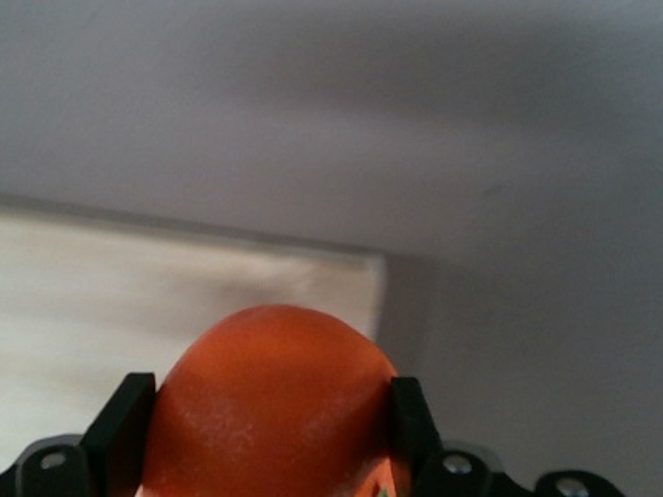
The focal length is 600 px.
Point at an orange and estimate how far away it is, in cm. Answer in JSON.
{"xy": [267, 466], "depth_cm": 12.8}
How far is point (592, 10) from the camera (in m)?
0.196
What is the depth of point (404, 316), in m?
0.233
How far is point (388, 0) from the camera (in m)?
0.196
